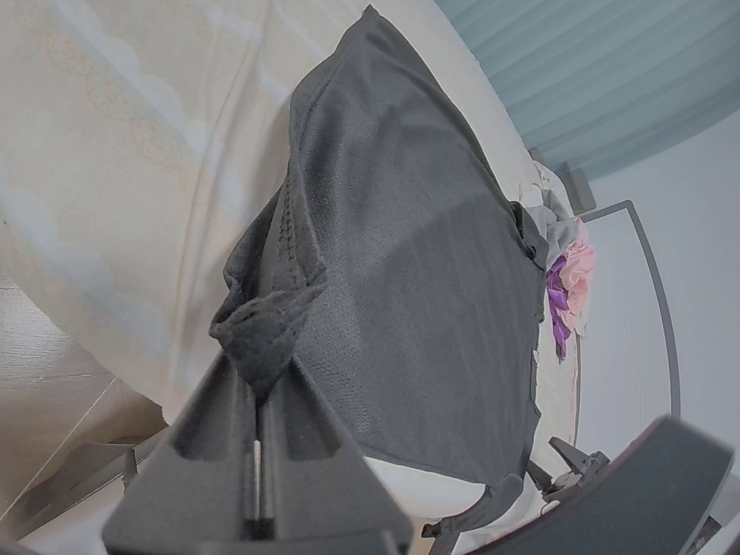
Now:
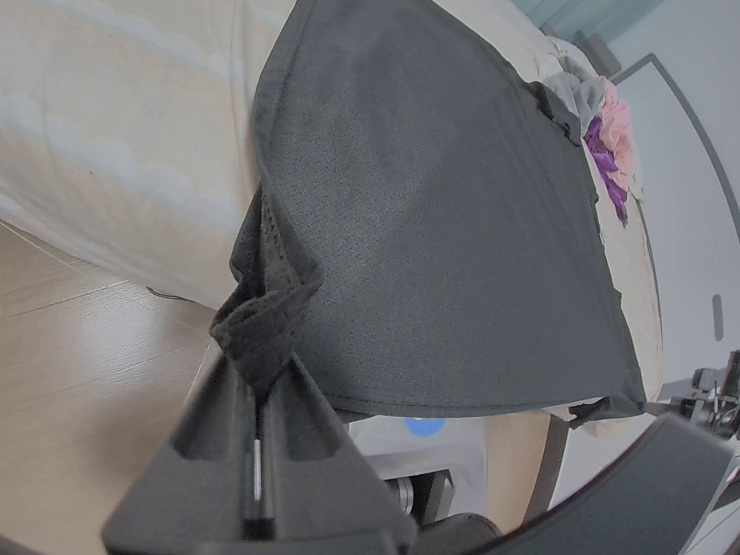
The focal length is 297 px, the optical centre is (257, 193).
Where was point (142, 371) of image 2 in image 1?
[36, 386]
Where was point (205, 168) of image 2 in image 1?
[135, 266]
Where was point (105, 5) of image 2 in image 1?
[94, 15]
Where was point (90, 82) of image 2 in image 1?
[36, 110]
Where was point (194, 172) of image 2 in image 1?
[121, 268]
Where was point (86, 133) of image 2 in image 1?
[10, 176]
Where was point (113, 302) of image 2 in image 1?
[27, 305]
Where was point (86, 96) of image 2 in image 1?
[25, 128]
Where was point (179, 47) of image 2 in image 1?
[157, 98]
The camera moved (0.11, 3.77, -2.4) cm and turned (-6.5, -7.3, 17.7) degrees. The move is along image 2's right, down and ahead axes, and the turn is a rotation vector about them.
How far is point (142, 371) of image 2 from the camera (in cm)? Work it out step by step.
Match in image 1: (36, 386)
Lens distortion: too large to triangulate
Depth by eye ≈ 43.4 cm
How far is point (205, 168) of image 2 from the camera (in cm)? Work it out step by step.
Match in image 1: (135, 266)
Lens distortion: small
With the camera's turn undone = (135, 266) rotated by (6.5, 7.3, -17.7) degrees = (200, 255)
Shift in y = 255 - 168 = 87 px
Pixels from centre = 255 - 193 = 62 px
Depth = (focal length * move down - pixels from centre * move ahead) / shift = (297 * 3.77 - 62 * (-2.4)) / 87 = (1119.69 - (-148.8)) / 87 = 1268.49 / 87 = 14.6 cm
